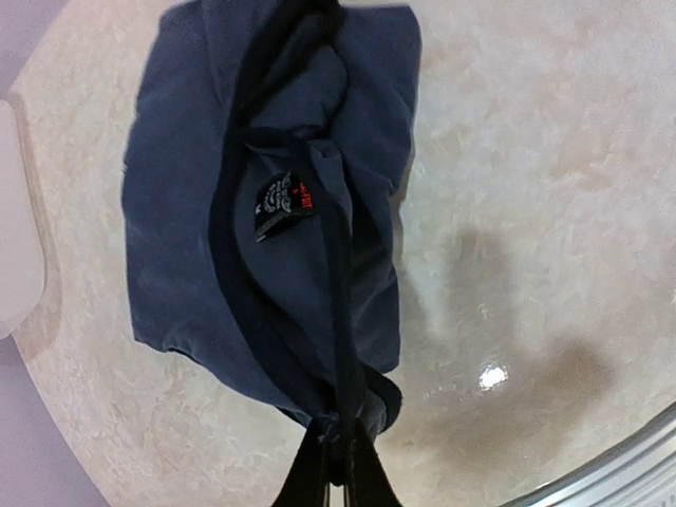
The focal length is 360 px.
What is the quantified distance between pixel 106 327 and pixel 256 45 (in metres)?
0.292

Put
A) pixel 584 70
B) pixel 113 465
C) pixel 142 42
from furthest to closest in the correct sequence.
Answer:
pixel 113 465, pixel 142 42, pixel 584 70

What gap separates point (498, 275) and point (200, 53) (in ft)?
0.834

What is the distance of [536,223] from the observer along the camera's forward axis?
0.206 metres

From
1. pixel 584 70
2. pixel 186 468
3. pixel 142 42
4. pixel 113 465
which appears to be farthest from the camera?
pixel 113 465

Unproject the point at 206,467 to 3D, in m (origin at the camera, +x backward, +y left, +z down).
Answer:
(-0.289, 0.125, 0.212)

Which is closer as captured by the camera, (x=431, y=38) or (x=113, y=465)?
(x=431, y=38)

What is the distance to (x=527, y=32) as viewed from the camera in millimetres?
193

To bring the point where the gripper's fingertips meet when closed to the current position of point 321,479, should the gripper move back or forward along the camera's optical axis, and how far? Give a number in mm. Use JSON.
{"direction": "back", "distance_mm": 28}

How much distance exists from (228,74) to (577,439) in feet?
1.190

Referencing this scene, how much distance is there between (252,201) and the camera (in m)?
0.199

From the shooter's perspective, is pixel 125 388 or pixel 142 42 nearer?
pixel 142 42

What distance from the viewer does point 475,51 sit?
204 millimetres

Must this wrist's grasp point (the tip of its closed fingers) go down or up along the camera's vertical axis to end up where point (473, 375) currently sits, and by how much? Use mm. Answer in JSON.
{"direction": "down", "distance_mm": 34}

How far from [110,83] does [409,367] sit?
14.35 inches

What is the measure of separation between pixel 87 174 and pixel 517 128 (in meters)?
0.373

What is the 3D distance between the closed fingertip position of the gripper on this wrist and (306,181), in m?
0.126

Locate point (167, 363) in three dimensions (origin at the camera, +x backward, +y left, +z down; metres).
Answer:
(-0.285, 0.149, 0.103)

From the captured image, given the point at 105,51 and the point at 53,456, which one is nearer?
the point at 105,51

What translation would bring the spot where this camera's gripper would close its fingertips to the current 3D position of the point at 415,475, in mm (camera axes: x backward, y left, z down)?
(-147, -63, 126)

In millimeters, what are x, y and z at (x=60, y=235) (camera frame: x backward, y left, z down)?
(-311, 297, -14)

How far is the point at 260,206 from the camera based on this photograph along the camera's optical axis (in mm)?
194

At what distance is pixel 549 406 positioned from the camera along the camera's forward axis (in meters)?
0.211

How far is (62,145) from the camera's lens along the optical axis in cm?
30.1

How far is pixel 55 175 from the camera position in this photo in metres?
0.308

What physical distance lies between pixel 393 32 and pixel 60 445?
2.054 ft

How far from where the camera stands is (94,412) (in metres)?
0.327
